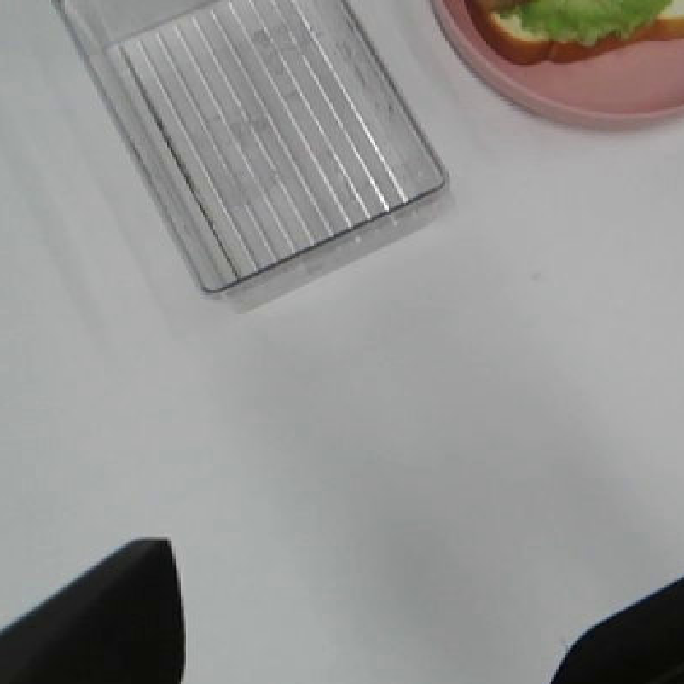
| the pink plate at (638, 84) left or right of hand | right |
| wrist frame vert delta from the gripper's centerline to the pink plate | up: 5.5 cm |
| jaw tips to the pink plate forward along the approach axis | 40.0 cm |
